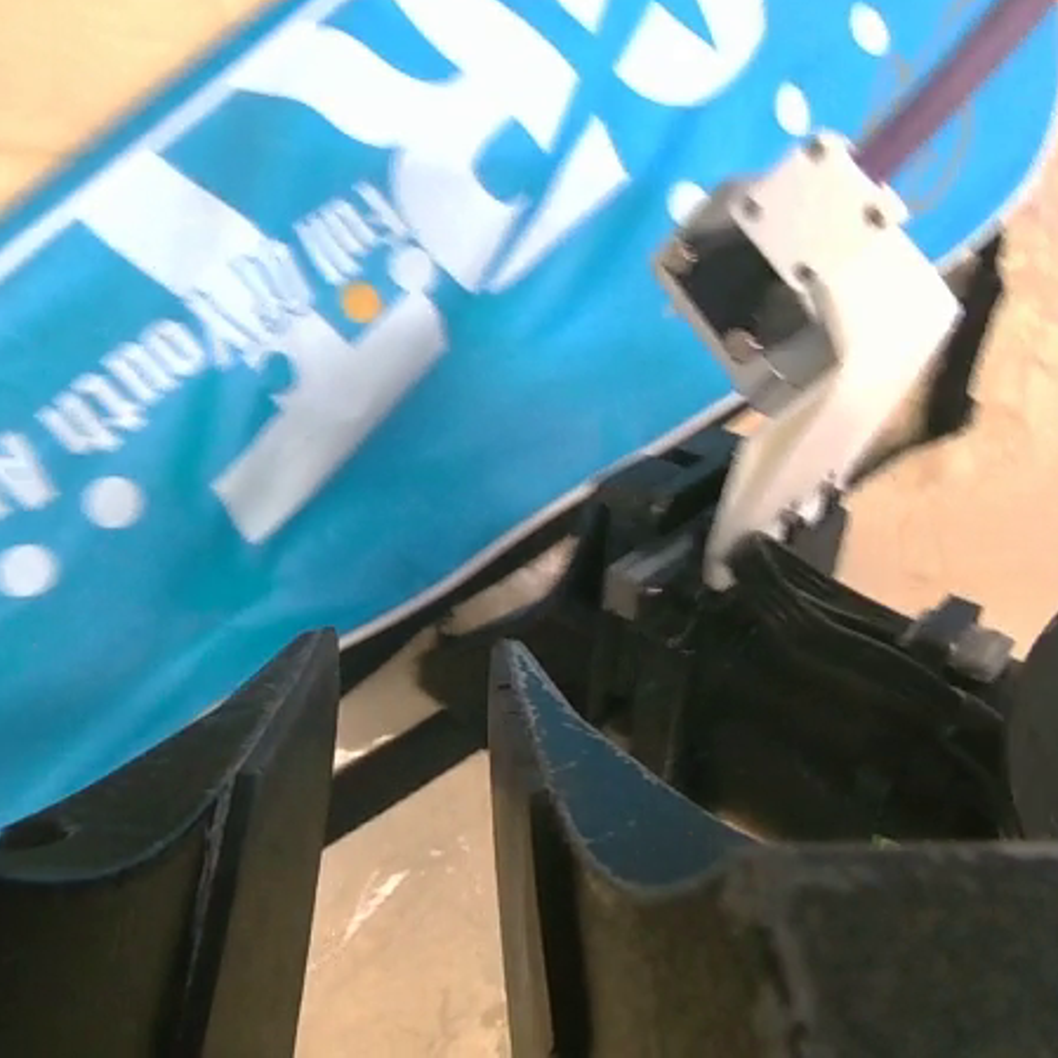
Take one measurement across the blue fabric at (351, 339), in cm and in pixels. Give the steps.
True size: about 16.2 cm
Edges: (183, 76), (486, 548)
Size in the image = sqrt((486 - 183)^2 + (548 - 76)^2) = 561 px
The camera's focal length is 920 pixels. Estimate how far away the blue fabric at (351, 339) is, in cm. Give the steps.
Depth = focal length * true size / size in the image = 920 * 16.2 / 561 = 26.6 cm
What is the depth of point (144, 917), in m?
0.053
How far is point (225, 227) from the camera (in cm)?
24.9
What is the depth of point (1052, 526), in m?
0.457
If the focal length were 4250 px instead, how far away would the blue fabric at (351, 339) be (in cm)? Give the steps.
Depth = focal length * true size / size in the image = 4250 * 16.2 / 561 = 122.7 cm
